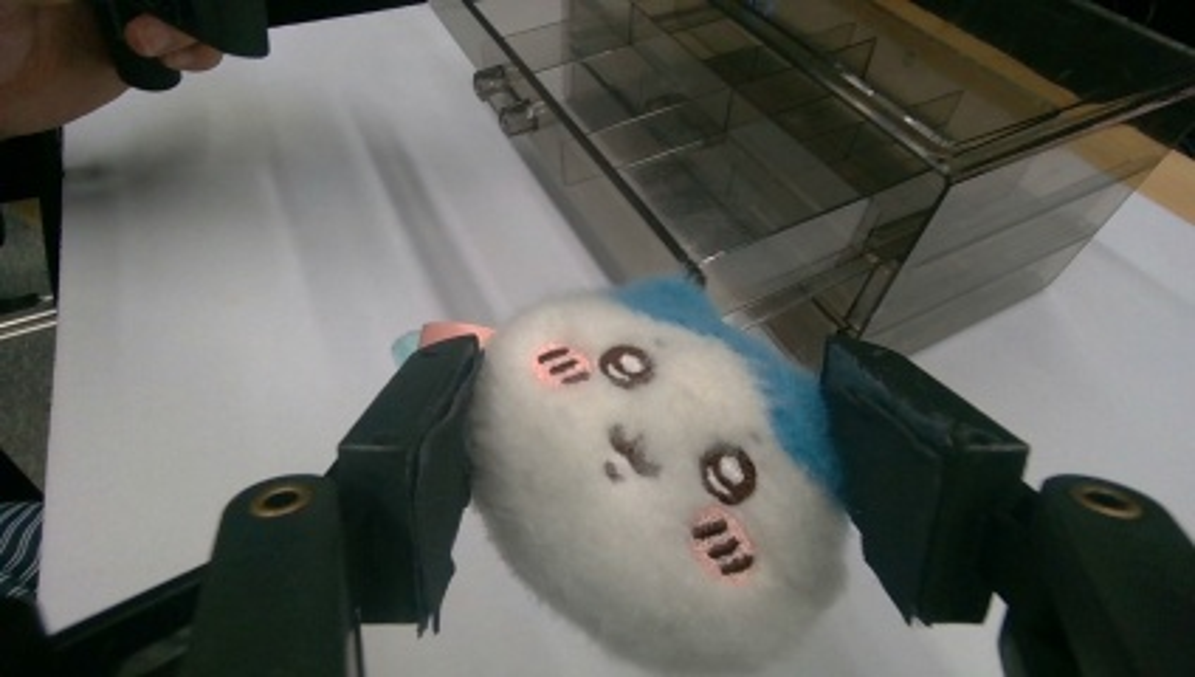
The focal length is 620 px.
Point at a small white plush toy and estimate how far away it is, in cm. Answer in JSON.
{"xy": [652, 458], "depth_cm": 8.3}
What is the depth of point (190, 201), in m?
0.300
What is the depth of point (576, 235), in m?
0.292
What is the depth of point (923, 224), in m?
0.170
